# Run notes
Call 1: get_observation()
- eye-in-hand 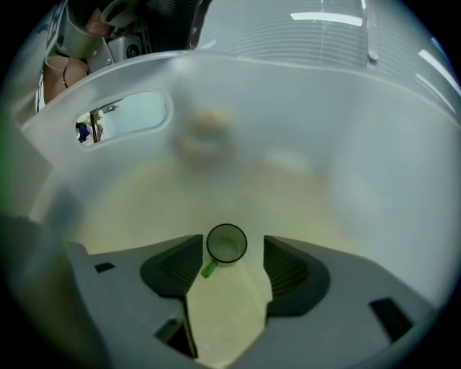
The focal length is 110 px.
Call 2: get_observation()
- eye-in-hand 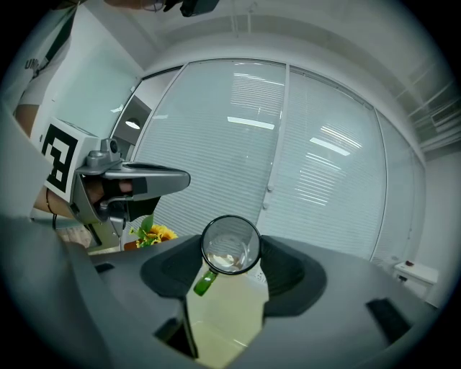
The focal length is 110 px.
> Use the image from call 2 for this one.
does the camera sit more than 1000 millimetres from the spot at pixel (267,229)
Nope
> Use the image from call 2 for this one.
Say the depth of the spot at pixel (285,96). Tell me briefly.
The spot at pixel (285,96) sits about 587 millimetres away.
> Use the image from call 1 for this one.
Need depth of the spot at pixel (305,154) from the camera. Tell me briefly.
The camera is 281 millimetres from the spot at pixel (305,154).
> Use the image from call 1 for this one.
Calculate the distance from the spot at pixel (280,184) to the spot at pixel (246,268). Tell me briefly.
Straight line: 229 millimetres.
